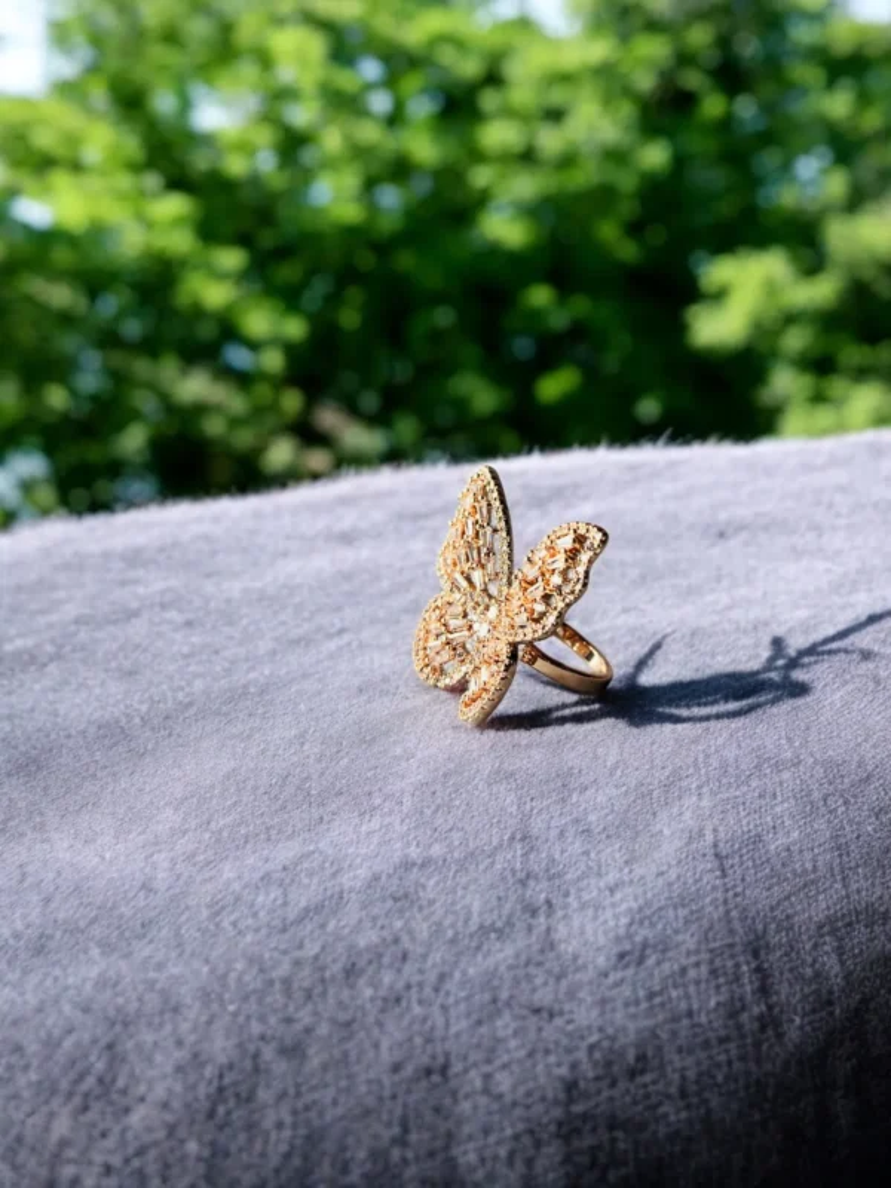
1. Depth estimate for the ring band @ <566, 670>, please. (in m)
Roughly 0.27 meters
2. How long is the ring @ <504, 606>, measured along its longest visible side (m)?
Roughly 0.04 meters
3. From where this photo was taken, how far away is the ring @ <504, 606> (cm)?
Roughly 28 centimeters
